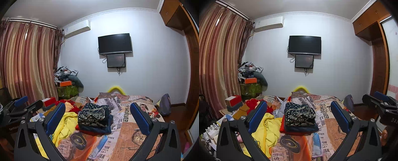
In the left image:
As far as I can tell, the dark patterned garment near [93, 116] is 0.4m from the camera.
As far as I can tell, the spot at [51, 46] is 1.8m from the camera.
As far as I can tell, the spot at [130, 89] is 1.6m from the camera.
As far as I can tell, the spot at [127, 82] is 1.6m from the camera.
As far as I can tell, the spot at [137, 43] is 1.3m from the camera.
As far as I can tell, the spot at [56, 73] is 2.0m from the camera.
